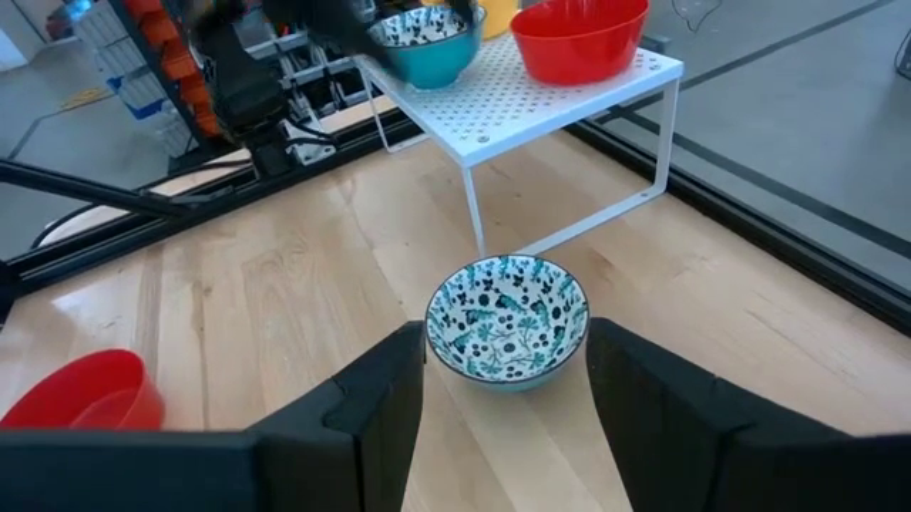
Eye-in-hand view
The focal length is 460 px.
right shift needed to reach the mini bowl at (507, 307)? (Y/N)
Y
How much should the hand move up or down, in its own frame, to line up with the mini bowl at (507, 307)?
down by 115 mm
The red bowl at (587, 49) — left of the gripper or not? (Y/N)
N
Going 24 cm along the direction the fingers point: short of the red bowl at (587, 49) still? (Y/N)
Y
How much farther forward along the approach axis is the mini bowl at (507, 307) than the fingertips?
246 mm
